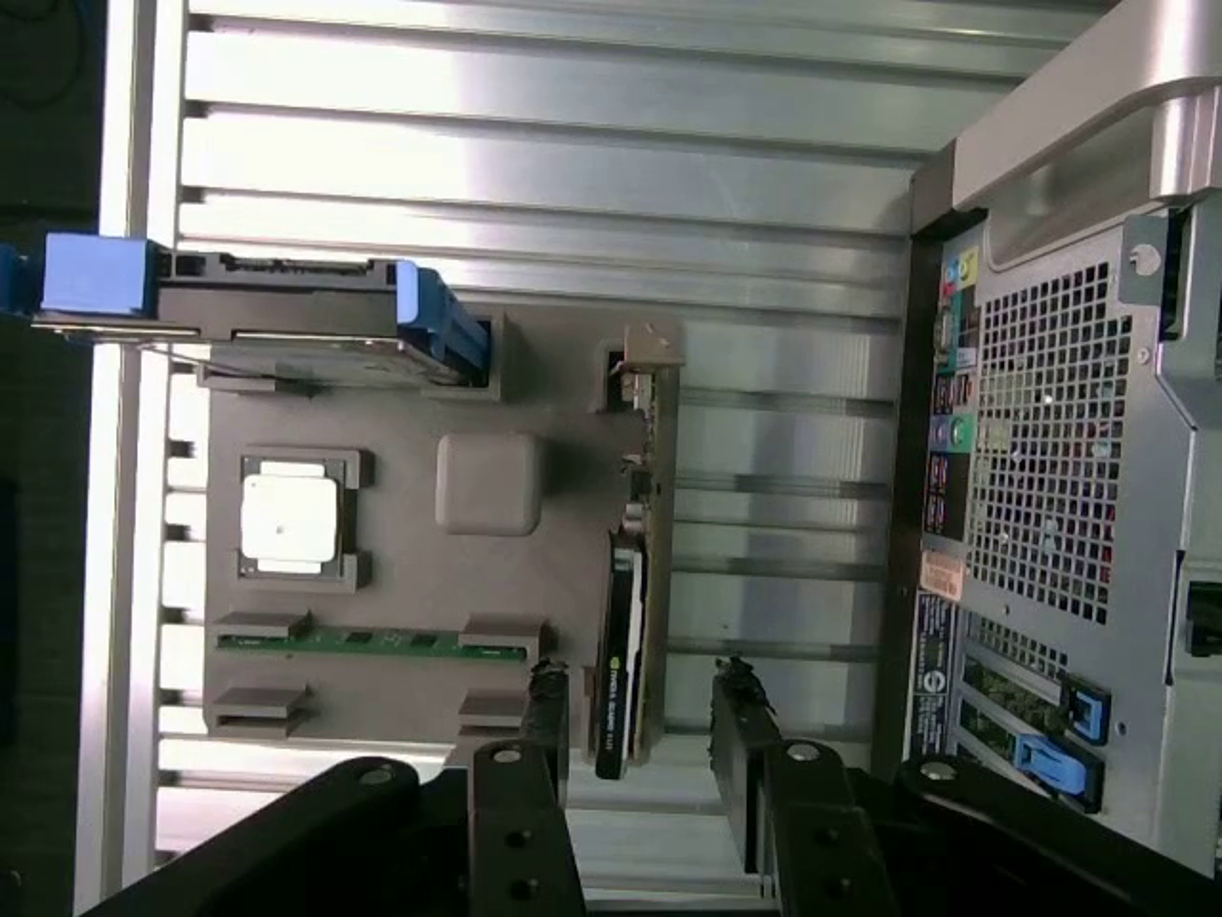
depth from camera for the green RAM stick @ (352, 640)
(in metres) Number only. 0.337
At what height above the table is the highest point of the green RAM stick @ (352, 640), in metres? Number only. 0.033
